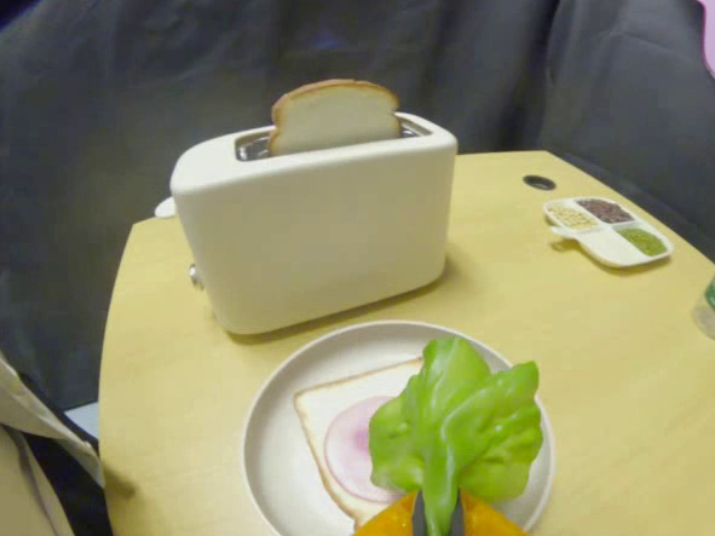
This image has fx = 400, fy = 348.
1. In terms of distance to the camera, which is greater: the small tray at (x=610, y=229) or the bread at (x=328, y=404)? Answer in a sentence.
I'd go with the small tray.
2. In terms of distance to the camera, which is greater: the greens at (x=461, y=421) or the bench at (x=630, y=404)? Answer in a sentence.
I'd go with the bench.
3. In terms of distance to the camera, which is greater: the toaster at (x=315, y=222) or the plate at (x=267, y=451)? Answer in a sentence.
I'd go with the toaster.
